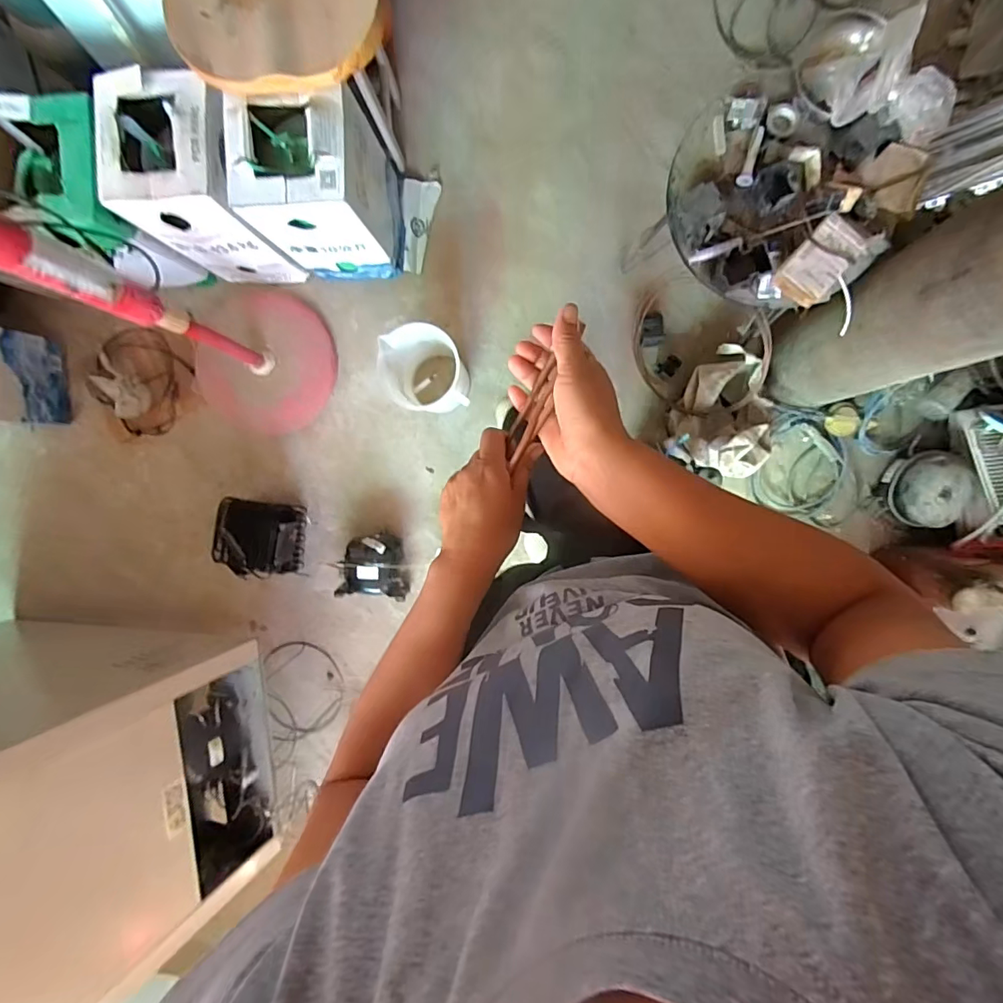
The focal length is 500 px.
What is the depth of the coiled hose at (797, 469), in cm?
130.1
